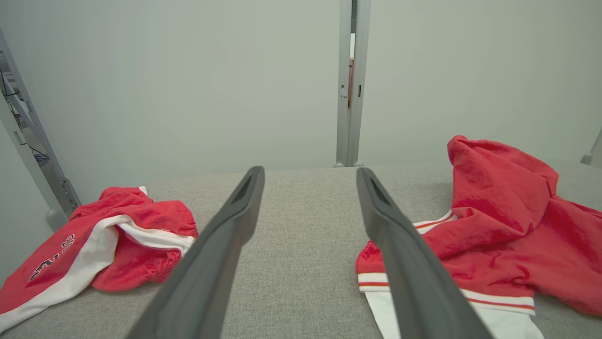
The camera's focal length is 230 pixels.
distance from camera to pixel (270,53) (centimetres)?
About 65.1 centimetres

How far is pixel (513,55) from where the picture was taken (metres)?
About 0.679 metres

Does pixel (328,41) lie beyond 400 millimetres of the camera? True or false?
True

